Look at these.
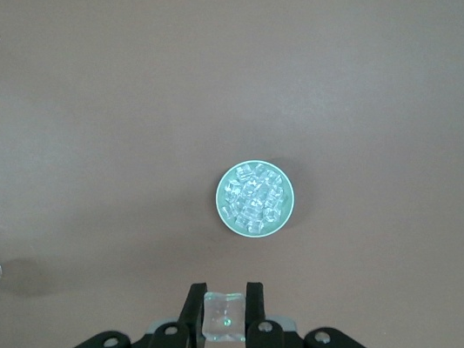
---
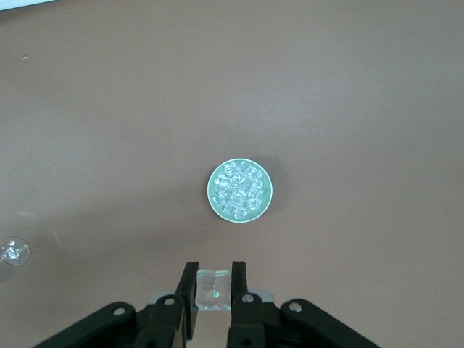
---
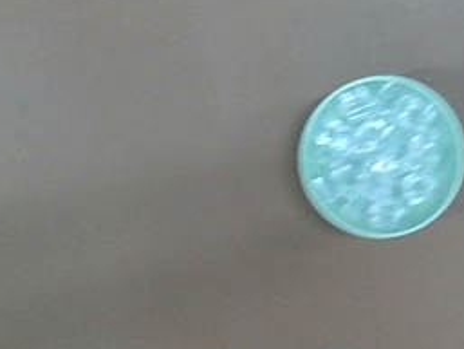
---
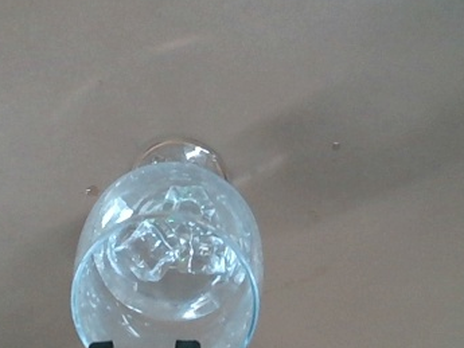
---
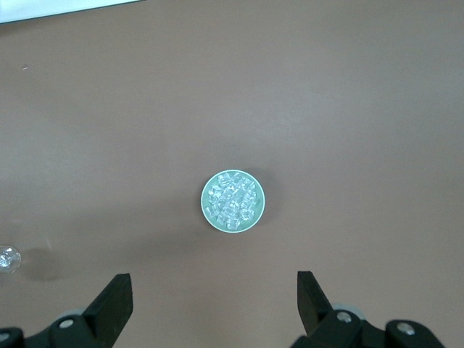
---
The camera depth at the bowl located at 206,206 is 23.5 inches.
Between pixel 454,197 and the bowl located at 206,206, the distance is 21.9 inches.
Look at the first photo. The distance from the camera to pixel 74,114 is 25.2 inches.
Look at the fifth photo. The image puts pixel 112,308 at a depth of 4.9 inches.
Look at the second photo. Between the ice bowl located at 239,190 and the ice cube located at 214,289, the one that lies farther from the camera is the ice bowl.
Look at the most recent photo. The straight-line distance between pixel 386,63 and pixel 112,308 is 27.1 inches.
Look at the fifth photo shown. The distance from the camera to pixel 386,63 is 23.8 inches.
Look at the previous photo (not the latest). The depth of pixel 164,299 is 8.7 inches.
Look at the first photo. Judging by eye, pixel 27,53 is 25.0 inches from the camera.
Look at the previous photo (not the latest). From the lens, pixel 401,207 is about 14.8 inches away.
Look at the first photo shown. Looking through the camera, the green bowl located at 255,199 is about 23.2 inches away.
